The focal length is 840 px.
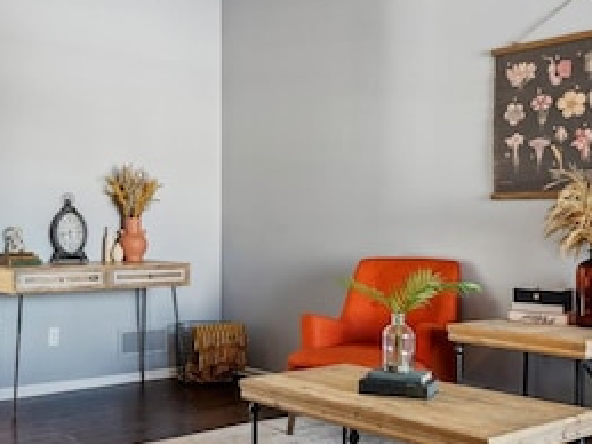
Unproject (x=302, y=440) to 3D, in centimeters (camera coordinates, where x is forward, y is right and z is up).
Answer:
(410, 3, -107)

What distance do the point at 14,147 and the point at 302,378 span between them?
8.98 feet

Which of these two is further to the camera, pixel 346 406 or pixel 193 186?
pixel 193 186

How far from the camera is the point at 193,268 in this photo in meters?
5.85

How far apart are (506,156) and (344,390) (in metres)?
1.86

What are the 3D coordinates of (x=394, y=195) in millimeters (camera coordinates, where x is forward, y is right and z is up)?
(4858, 548, 148)

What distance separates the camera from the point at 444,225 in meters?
4.61

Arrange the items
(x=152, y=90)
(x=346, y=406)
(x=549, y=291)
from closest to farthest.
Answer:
1. (x=346, y=406)
2. (x=549, y=291)
3. (x=152, y=90)

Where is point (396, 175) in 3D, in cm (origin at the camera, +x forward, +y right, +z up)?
(485, 56, 26)

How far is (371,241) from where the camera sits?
4.98 meters

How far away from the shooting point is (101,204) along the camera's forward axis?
537 centimetres

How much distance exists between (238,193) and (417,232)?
1.59 m

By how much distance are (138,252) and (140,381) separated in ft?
2.82

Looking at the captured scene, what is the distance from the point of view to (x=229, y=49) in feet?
19.6

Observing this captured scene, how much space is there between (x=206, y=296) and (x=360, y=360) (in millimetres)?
2216

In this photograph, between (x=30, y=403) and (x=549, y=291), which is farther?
(x=30, y=403)

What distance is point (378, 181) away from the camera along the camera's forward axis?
494cm

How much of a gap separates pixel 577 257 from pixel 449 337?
2.41 feet

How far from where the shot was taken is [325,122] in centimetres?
526

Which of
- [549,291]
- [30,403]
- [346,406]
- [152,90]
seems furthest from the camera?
[152,90]

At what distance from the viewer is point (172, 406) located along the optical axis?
15.7ft

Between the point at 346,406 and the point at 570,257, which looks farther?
the point at 570,257

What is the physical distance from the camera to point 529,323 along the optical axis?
3805mm
